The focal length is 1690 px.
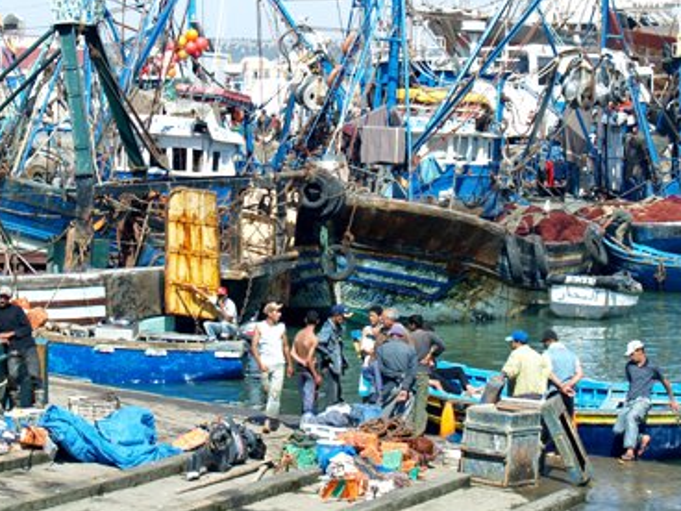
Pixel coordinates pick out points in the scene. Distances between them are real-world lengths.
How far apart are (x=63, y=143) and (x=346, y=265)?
10997 mm

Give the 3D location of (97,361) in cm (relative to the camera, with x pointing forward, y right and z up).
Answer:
(2355, -340, -149)

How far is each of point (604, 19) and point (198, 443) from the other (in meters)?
36.6

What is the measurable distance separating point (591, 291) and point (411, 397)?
20260 millimetres

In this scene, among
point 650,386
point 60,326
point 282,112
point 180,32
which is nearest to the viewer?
point 650,386

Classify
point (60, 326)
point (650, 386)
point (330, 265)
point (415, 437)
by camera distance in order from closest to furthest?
point (415, 437) < point (650, 386) < point (60, 326) < point (330, 265)

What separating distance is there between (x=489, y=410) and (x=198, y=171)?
872 inches

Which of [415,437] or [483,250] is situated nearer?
[415,437]

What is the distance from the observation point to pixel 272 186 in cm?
3043

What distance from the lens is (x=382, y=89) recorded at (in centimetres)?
4501

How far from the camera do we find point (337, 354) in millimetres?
17478

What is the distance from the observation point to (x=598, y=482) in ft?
50.2

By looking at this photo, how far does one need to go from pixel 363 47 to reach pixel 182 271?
15.8 m

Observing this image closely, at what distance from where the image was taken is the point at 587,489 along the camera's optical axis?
14768mm

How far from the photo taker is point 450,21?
186 feet

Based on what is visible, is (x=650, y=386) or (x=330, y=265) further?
(x=330, y=265)

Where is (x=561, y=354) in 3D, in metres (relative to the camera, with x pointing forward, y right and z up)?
(16.36, 2.13, -0.95)

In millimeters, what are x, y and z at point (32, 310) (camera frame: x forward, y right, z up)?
(22954, -4200, -745)

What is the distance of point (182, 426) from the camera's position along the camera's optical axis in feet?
51.1

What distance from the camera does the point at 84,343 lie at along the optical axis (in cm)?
2365

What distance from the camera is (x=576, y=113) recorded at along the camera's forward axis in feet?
161

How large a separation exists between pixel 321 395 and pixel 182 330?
9.25 m

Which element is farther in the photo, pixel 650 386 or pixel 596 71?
pixel 596 71
